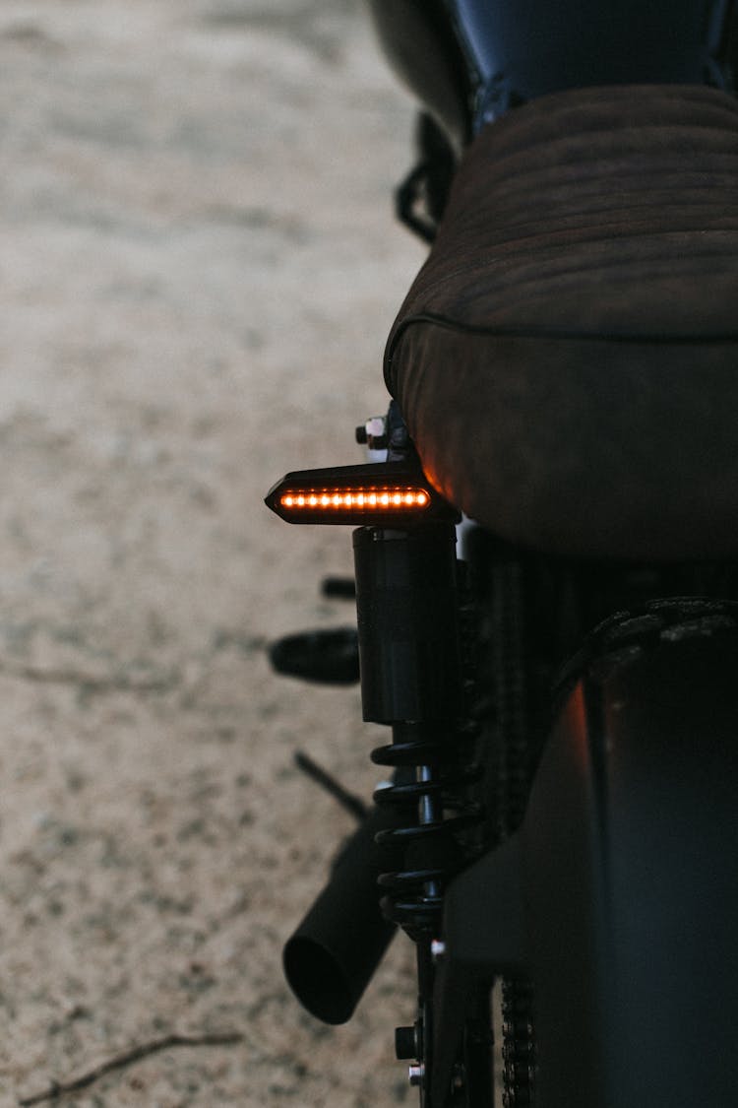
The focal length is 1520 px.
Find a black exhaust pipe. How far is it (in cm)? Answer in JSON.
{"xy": [343, 929], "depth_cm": 102.9}
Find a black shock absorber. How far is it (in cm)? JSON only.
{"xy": [414, 707], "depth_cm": 95.1}
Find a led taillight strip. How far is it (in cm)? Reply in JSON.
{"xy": [360, 495], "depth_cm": 91.7}
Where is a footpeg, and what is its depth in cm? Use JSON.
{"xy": [319, 656], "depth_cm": 138.3}
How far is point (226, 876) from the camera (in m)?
1.538
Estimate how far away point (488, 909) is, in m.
0.848
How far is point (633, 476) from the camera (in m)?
0.736
